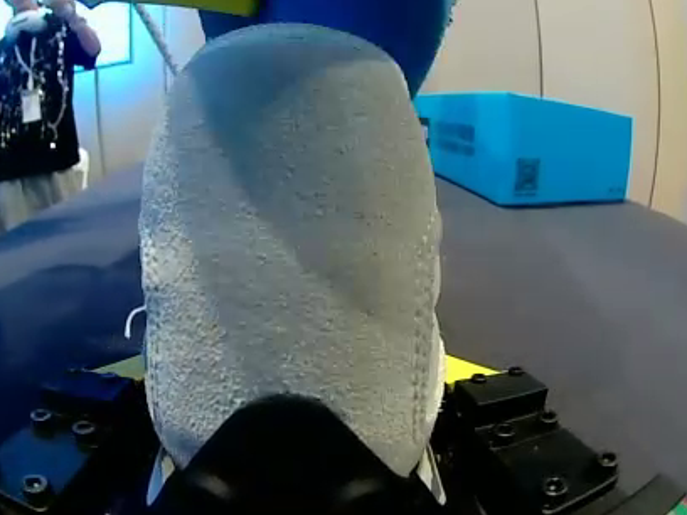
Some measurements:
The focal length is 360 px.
**Distance from camera to the spot at pixel [578, 93]: does it exceed 70 centimetres? Return a boolean.**
True

**Which object has the greater depth, the spot at pixel [448, 140] or the grey textured fabric shoe at [290, 265]?**
The spot at pixel [448, 140].

**Depth to the spot at pixel [26, 359], please. No need to be exact.**
13 centimetres.

**I wonder if the spot at pixel [120, 292] is further away from the camera than the spot at pixel [169, 224]. Return a boolean.**
True

**Is the spot at pixel [236, 288] located more distant from the camera compared to the spot at pixel [553, 211]? Return a boolean.**
False

